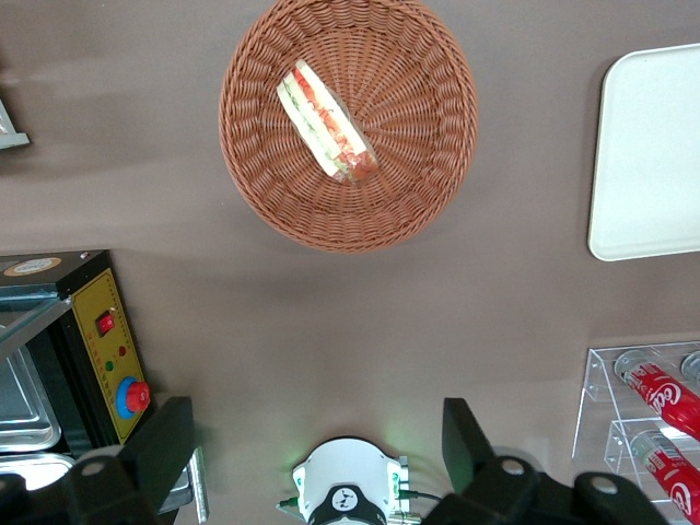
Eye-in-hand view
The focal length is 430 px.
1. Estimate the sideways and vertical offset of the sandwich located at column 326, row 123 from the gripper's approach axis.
Left 0.013 m; up 0.154 m.
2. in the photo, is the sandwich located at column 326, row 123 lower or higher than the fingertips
Higher.
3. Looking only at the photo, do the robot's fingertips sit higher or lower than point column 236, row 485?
Higher.
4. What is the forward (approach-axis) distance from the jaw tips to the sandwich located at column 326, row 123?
0.300 m.
